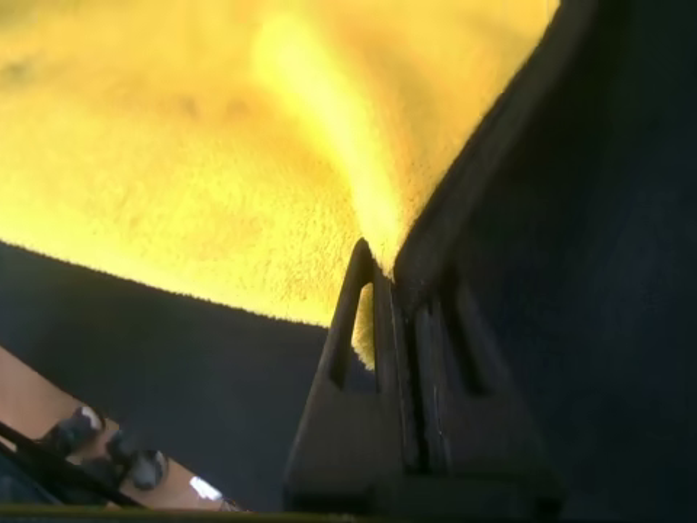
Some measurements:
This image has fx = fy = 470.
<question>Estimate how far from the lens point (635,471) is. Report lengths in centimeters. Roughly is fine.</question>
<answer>19</answer>
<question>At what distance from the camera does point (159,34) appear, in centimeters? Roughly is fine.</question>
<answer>18</answer>
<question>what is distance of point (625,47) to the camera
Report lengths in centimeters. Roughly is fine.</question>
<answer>16</answer>
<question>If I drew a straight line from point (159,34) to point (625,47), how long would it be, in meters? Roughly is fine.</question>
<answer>0.17</answer>
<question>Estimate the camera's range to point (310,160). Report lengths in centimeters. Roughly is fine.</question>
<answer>15</answer>
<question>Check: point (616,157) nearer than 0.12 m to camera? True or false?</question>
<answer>false</answer>
